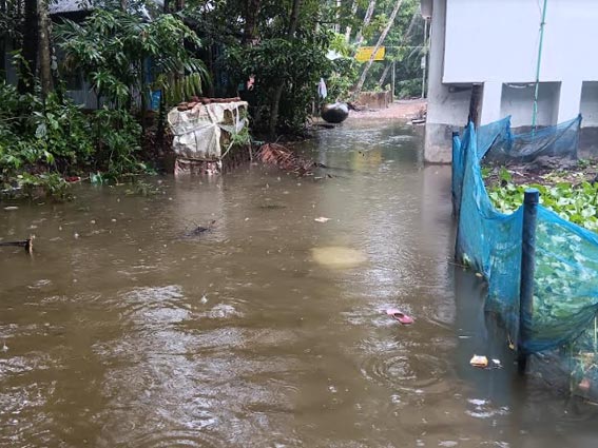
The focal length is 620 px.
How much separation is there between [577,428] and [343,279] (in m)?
2.74

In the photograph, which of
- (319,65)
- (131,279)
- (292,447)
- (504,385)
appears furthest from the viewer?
(319,65)

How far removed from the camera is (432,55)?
13.0 m

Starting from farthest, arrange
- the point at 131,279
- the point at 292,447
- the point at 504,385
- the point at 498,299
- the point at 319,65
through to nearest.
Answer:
the point at 319,65
the point at 131,279
the point at 498,299
the point at 504,385
the point at 292,447

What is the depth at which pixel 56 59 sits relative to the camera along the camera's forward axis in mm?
13839

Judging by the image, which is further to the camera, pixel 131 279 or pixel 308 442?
pixel 131 279

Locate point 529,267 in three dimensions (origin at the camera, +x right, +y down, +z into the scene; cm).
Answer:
(139, 26, 378)

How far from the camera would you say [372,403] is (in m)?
3.67

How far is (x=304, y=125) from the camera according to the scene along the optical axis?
18435 millimetres

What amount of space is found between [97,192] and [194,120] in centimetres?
232

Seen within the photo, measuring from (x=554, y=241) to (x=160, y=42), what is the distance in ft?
29.3

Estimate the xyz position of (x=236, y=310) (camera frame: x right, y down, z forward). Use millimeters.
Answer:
(-512, 710, 5092)

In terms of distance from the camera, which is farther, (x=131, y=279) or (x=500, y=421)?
(x=131, y=279)

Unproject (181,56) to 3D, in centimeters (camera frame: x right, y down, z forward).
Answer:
(-219, -314, 1159)

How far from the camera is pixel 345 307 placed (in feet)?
17.0

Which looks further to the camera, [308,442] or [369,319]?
[369,319]

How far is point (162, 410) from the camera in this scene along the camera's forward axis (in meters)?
3.55

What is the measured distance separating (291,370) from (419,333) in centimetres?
113

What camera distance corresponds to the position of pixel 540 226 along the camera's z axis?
382cm

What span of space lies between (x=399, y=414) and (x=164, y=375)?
1499 millimetres

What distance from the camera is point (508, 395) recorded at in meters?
3.75

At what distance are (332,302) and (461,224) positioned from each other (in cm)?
185

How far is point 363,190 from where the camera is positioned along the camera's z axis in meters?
10.3
